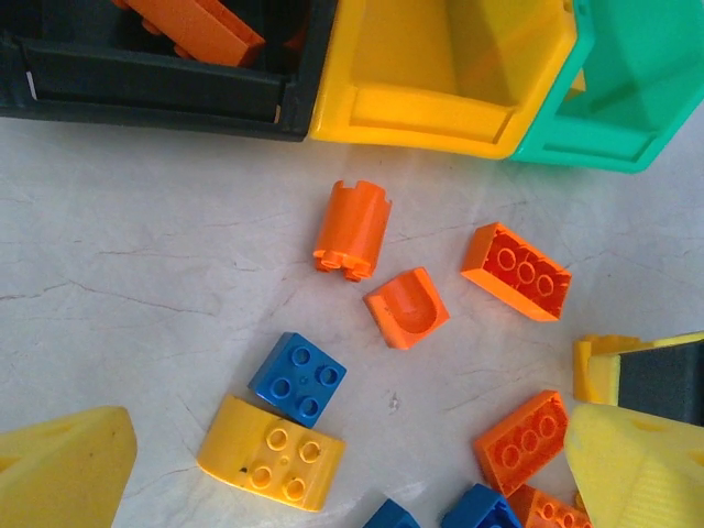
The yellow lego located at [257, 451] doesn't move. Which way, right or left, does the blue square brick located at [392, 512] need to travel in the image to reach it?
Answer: left
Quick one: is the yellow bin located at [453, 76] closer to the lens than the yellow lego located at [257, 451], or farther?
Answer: farther
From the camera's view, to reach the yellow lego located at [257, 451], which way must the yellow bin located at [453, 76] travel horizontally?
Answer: left
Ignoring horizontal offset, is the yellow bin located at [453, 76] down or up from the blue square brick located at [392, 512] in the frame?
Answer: up
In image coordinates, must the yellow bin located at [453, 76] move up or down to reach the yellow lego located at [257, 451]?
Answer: down
